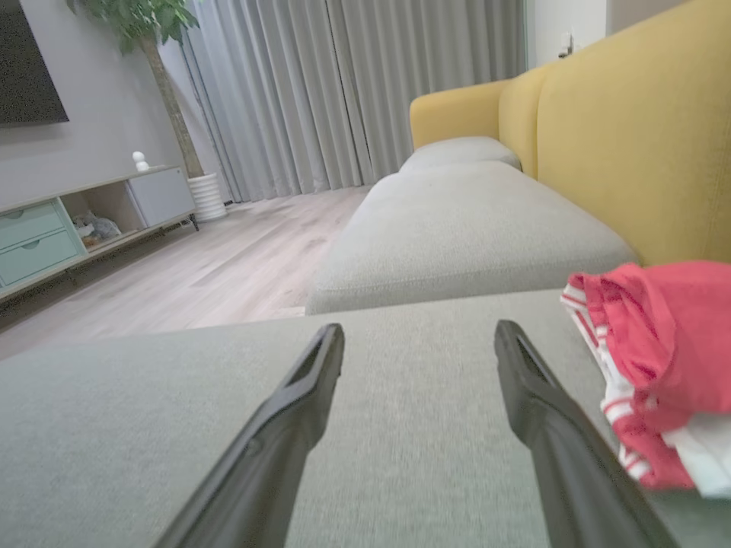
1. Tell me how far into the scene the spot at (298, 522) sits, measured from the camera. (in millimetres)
188
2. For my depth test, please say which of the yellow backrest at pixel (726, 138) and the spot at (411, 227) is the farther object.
spot at (411, 227)
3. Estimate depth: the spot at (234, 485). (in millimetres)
64
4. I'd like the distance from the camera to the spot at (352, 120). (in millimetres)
3573
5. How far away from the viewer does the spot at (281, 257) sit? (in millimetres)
2009
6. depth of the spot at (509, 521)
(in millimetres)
163
